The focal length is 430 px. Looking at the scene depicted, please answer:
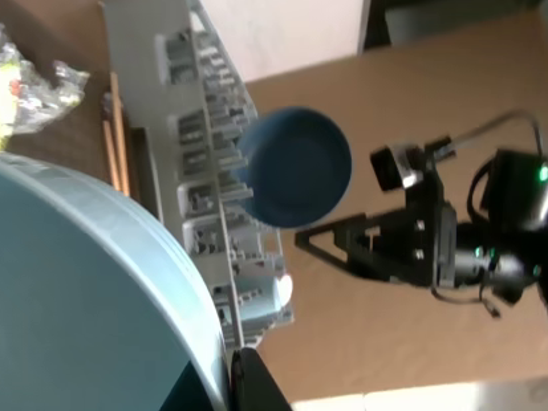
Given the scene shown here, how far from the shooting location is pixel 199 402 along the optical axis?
66 millimetres

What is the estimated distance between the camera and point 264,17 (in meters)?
0.855

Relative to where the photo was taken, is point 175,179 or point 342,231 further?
point 175,179

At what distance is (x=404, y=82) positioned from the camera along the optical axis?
1083 mm

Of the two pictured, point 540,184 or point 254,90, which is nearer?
point 540,184

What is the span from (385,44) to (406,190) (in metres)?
0.808

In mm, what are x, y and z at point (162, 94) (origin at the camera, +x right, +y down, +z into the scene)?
(-122, -121, 464)

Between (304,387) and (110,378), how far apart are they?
1.027m

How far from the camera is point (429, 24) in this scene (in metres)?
1.090

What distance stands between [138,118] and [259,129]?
306 millimetres

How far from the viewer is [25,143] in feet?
0.963

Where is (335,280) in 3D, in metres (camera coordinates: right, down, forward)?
(0.144, 0.181, 1.058)

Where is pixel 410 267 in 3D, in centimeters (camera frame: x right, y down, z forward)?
(10.1, 4.6, 33.3)

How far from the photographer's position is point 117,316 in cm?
11.5

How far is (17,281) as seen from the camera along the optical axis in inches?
4.50

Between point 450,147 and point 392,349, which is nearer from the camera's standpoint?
point 450,147

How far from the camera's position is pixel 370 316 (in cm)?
104.4

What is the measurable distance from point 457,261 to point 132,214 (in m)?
0.342

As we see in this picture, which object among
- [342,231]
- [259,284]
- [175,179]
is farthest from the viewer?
[259,284]

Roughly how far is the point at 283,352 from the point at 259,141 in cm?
57.2

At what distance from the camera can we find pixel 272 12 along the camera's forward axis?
33.19 inches

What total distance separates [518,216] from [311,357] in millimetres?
775

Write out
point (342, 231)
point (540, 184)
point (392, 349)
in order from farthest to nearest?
point (392, 349), point (540, 184), point (342, 231)
